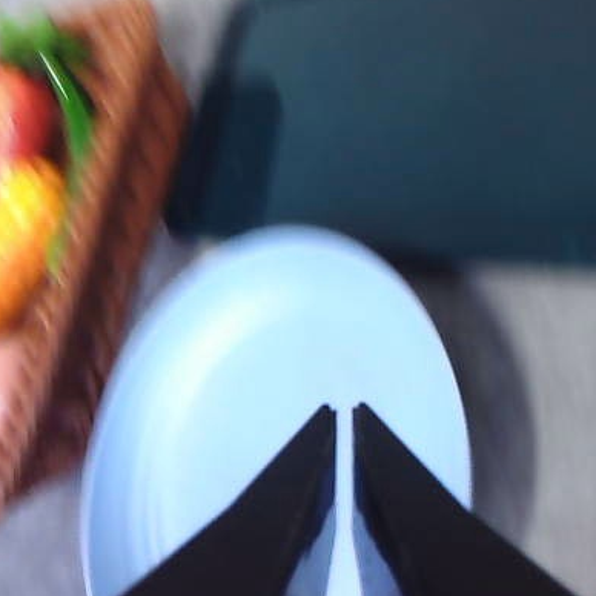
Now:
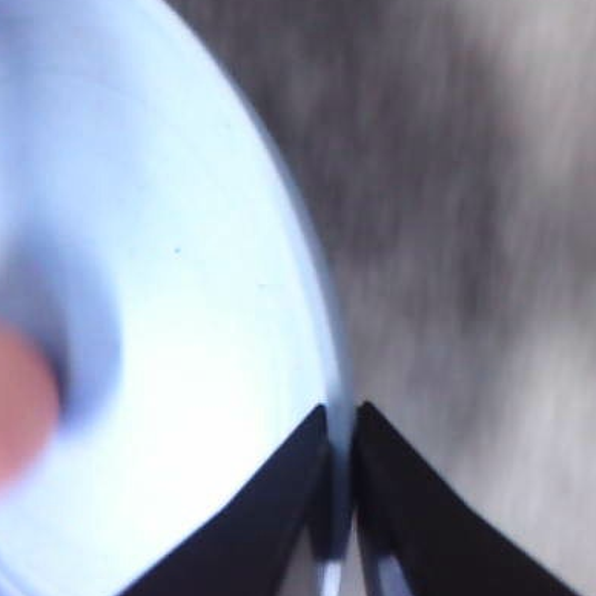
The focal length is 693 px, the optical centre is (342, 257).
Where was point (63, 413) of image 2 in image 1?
hidden
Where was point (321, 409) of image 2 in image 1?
on the gripper
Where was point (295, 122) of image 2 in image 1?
[474, 362]
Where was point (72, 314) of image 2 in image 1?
hidden
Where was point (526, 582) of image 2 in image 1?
on the gripper
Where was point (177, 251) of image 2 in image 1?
hidden
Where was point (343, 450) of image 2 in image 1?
on the gripper
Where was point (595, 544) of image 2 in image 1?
out of view
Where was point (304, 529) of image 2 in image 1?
on the gripper
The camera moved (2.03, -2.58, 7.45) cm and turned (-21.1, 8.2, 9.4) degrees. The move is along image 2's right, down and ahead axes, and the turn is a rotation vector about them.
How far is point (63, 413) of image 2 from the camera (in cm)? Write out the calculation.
Match in image 1: hidden, so can't triangulate
Depth by eye: about 16.9 cm
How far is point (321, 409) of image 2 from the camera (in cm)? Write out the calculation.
Match in image 1: it moves with the camera, so can't triangulate
Depth by eye: about 12.3 cm
